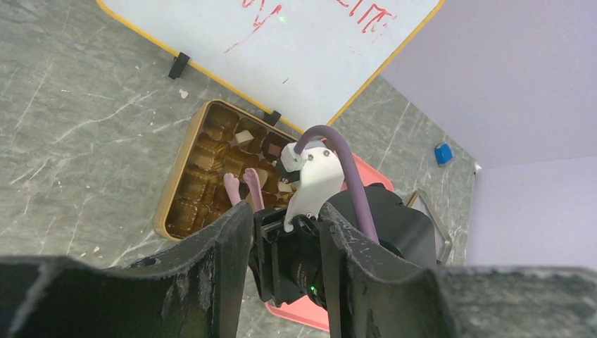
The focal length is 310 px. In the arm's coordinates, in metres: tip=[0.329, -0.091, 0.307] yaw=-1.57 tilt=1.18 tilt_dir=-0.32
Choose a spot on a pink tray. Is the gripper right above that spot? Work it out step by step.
Pink tray: pixel (303, 313)
Spot straight below the gripper: (147, 217)
Offset right in the picture ~ 0.243 m
Offset up in the picture ~ -0.144 m
Picture right, in the arm's axes = (cos(yaw), sin(yaw)) = (cos(-1.57), sin(-1.57)) = (0.001, -1.000)
Picture up, in the arm's axes = (-sin(yaw), cos(yaw)) = (1.000, 0.001)
Move = offset right * picture right + offset up * picture up = 0.243 * (0.001, -1.000) + (-0.144) * (1.000, 0.001) = (-0.144, -0.243) m
Goal = tip + move = (0.329, -0.091) + (-0.144, -0.243) = (0.185, -0.334) m
Distance to move = sqrt((-0.144)**2 + (-0.243)**2) = 0.282 m
Lined up (within 0.02 m)? 0.282 >= 0.02, so no
